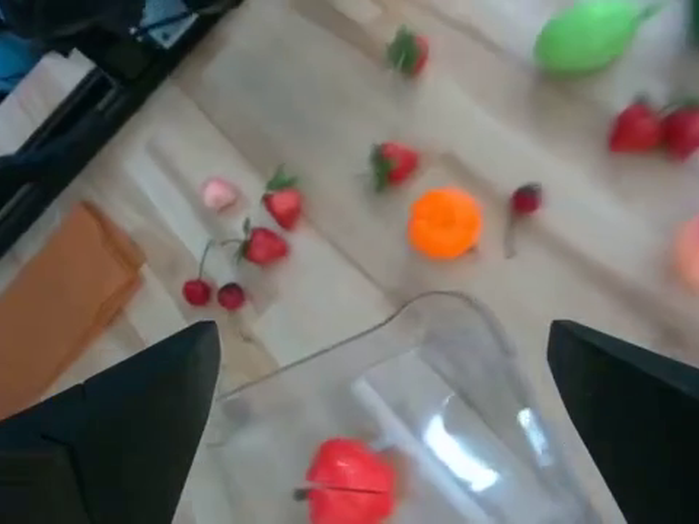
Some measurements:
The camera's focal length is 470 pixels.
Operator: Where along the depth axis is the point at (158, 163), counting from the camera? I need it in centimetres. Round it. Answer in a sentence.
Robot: The distance between the lens and the point at (158, 163) is 49 cm.
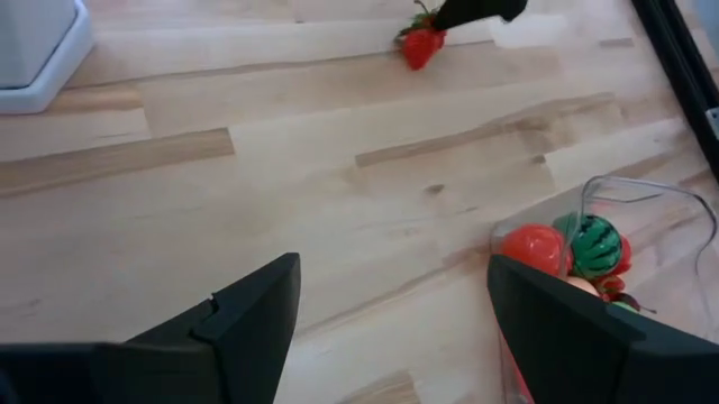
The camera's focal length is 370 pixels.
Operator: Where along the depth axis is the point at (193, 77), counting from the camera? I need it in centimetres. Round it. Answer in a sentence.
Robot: The distance between the lens and the point at (193, 77) is 28 cm.
